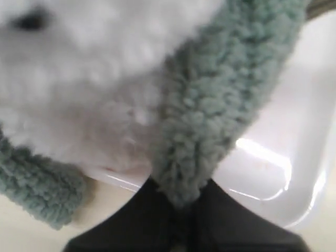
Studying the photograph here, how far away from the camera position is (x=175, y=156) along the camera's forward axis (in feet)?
0.272

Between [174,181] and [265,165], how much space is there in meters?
0.104

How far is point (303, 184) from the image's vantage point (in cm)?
16.1

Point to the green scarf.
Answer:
(220, 105)

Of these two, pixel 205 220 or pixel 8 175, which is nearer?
pixel 205 220

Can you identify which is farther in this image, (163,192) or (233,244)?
(163,192)

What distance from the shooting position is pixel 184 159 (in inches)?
3.22

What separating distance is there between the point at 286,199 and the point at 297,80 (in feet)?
0.257

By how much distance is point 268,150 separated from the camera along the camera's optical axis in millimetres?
169

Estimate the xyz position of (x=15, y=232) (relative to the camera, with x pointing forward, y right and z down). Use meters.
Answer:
(0.180, -0.104, 0.080)

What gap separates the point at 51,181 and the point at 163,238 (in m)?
0.097

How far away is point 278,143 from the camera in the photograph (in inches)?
6.64

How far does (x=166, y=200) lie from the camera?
7.9 cm

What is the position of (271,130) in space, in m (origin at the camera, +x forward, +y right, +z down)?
(0.171, 0.068, 0.010)

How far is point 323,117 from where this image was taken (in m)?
0.168

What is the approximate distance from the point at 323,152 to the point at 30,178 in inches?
6.59

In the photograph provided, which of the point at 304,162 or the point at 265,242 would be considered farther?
the point at 304,162

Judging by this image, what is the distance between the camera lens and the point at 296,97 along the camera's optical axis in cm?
17.3
